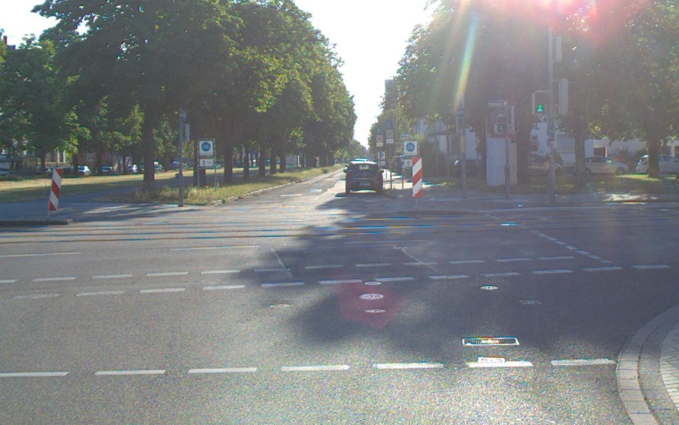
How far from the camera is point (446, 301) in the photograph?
10.1 meters

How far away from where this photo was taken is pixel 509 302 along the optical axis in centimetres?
989

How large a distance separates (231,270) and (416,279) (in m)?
2.73

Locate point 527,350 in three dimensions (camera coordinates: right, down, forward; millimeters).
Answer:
(1537, 1079, 7605)

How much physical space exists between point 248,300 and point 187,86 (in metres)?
27.8

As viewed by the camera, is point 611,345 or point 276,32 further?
point 276,32

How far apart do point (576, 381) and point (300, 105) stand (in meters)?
66.4

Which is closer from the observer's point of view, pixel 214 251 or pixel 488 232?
pixel 214 251

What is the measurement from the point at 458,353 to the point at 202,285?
5.07 meters

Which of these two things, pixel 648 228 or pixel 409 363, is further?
pixel 648 228

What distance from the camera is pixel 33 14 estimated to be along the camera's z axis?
122ft

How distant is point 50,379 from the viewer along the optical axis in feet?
22.7

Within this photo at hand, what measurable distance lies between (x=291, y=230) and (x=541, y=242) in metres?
5.58

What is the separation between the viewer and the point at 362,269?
1261 centimetres

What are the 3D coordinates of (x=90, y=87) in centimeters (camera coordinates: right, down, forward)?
(-1005, -482, 3855)

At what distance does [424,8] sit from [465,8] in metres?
2.40

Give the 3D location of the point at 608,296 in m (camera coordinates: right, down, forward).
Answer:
(2.98, 0.89, 10.22)

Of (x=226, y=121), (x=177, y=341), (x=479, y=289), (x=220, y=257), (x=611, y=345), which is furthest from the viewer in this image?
(x=226, y=121)

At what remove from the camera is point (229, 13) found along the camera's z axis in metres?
46.3

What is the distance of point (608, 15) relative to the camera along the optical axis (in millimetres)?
33624

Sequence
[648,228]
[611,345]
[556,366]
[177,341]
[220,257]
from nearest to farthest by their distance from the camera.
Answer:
[556,366]
[611,345]
[177,341]
[220,257]
[648,228]

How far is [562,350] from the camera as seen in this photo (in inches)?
299

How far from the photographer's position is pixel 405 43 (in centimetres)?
5620
